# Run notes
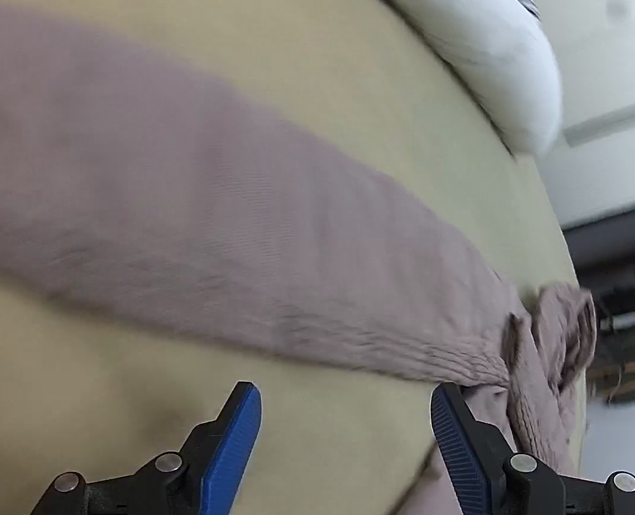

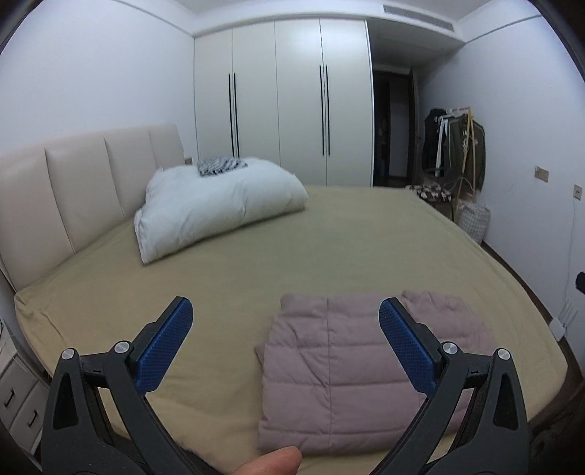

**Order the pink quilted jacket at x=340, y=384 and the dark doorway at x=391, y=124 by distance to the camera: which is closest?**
The closer one is the pink quilted jacket.

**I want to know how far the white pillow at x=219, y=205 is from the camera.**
It's about 90.2 centimetres away.

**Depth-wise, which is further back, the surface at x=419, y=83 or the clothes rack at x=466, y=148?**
The surface at x=419, y=83 is further.

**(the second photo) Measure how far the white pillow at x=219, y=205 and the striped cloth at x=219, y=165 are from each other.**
Looks like 34.9 centimetres.

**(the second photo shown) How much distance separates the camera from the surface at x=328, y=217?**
Close to 113.4 centimetres.

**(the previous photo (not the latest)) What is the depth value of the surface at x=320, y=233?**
About 20.2 centimetres from the camera.

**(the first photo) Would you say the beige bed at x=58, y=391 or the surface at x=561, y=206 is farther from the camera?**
The surface at x=561, y=206 sits farther back.

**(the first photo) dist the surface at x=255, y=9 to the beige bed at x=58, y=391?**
Straight line: 29.7 centimetres.

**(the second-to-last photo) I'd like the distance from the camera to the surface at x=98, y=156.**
The depth is 12.8 centimetres.

